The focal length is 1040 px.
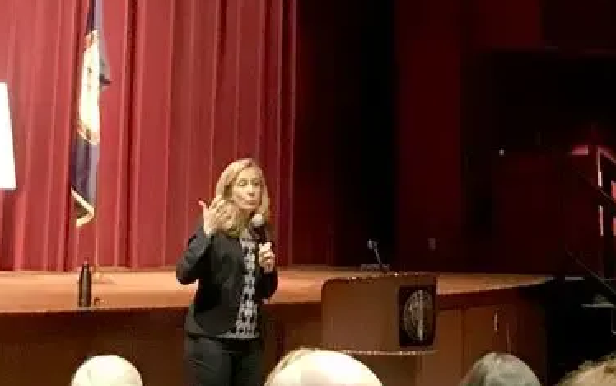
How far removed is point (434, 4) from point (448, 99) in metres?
0.94

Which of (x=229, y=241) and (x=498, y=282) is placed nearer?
(x=229, y=241)

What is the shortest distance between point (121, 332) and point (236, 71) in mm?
4471

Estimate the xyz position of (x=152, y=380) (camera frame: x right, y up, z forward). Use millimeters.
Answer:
(-713, -856, 4742)

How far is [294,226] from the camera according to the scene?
9495mm

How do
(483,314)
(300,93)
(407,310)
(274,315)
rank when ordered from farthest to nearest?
(300,93)
(483,314)
(274,315)
(407,310)

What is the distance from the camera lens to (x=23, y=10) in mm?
7066

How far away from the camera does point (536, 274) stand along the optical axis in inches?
349

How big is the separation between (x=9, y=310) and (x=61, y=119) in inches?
129

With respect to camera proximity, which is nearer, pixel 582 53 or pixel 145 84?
pixel 145 84

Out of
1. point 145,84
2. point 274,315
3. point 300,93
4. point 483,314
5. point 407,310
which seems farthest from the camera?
point 300,93

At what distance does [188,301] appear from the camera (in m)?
5.03

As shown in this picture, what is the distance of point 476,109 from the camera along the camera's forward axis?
1001cm

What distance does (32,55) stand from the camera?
7.12 meters

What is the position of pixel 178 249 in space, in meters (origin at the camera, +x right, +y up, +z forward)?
(-1.03, -0.45, 8.21)

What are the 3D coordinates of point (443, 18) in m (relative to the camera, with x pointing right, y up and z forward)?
(1.29, 1.65, 9.98)

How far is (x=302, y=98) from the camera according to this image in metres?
9.58

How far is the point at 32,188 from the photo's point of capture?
713 centimetres

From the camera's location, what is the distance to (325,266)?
9.64 meters

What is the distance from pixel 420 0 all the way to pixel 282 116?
6.20ft

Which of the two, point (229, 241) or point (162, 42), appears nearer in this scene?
point (229, 241)

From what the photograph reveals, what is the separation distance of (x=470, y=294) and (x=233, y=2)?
3.52 metres

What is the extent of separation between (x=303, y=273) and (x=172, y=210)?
3.92 ft
